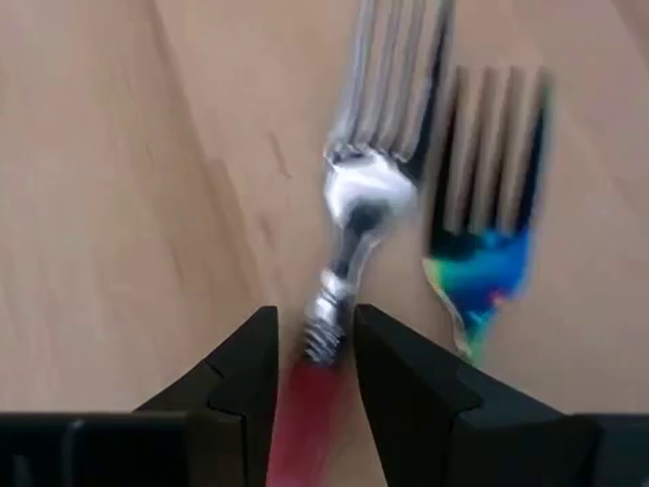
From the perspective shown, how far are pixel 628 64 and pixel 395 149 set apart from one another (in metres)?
0.06

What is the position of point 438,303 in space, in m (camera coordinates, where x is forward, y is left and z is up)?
(0.110, -0.027, -0.015)

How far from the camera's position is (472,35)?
0.392ft

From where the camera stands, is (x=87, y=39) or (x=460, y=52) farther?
(x=87, y=39)

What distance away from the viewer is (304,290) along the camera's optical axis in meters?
0.12

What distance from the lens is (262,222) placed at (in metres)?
0.12

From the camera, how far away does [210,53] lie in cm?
13.3

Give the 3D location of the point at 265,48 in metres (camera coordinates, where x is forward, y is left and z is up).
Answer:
(0.130, 0.018, 0.058)

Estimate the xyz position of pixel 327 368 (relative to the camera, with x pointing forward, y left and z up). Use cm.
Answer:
(11.0, -0.1, -3.1)

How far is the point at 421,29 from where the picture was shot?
122mm

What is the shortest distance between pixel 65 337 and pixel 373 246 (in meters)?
0.10

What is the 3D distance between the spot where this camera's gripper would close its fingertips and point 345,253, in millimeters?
18

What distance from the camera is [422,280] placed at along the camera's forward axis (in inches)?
4.37

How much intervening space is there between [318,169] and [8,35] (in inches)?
5.19

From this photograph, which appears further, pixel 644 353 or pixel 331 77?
pixel 331 77

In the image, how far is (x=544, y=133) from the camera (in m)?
0.11

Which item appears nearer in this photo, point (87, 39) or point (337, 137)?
point (337, 137)

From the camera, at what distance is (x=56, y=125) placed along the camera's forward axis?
0.460 feet

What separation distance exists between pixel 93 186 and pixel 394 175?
0.09 m

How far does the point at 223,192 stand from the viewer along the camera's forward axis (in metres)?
0.12

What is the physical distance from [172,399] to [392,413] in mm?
42

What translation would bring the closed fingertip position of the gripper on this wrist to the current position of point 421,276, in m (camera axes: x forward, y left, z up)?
(0.002, -0.024, 0.011)

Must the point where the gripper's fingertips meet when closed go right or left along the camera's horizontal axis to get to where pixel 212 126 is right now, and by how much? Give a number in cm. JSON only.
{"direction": "left", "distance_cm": 3.3}

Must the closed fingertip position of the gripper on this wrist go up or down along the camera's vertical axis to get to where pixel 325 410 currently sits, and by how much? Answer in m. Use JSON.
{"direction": "down", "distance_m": 0.022}

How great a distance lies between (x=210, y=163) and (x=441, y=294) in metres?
0.07
